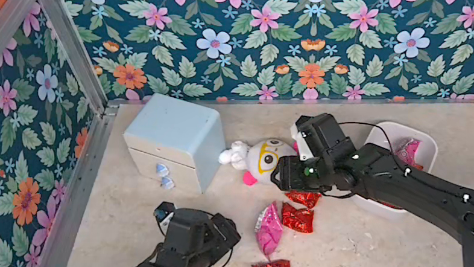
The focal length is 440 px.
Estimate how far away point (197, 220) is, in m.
0.692
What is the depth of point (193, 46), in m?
1.125
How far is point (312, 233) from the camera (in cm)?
96.8
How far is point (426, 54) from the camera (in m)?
1.149
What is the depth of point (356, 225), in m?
0.988
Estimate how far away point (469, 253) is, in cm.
52.8
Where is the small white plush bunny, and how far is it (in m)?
(235, 154), 1.057 m
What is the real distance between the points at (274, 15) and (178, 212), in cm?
56.5
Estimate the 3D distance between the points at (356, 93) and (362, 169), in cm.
61.9
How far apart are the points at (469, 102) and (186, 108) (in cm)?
78.1
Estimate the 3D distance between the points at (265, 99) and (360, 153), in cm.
59.8
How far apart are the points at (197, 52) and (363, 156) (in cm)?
61.0
